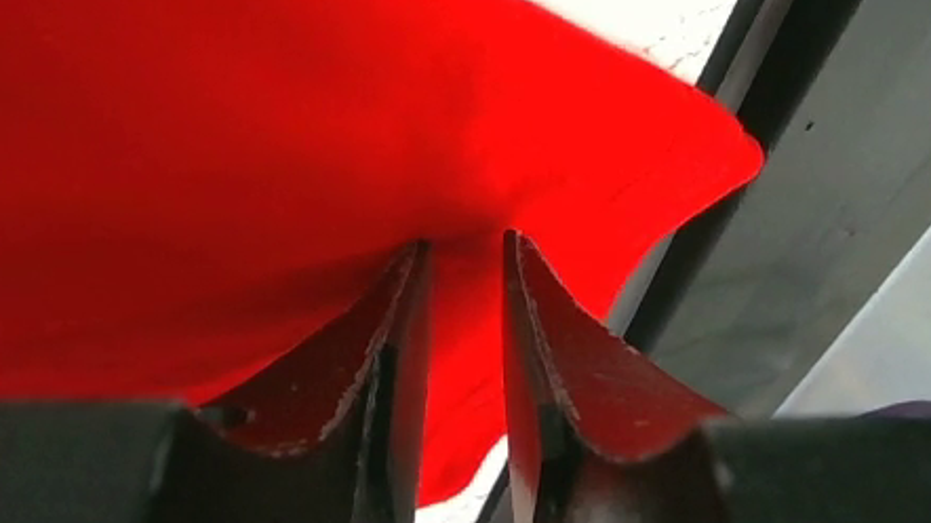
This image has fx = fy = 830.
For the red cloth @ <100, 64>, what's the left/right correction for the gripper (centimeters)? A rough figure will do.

left: 4 cm

